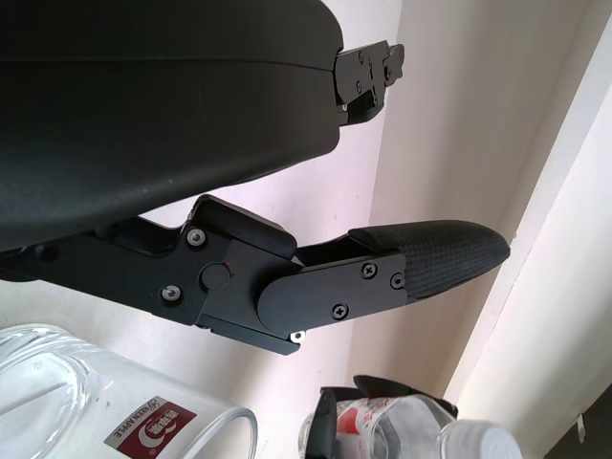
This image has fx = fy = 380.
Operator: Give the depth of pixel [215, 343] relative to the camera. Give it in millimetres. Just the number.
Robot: 347
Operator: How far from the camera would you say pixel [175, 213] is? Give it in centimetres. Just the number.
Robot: 25.3
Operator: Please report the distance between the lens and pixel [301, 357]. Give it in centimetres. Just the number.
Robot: 61.1
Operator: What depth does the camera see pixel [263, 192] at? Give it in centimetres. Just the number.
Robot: 35.4
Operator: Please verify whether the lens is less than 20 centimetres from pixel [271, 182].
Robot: no
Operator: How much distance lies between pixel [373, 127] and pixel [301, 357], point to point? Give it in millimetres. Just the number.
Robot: 380
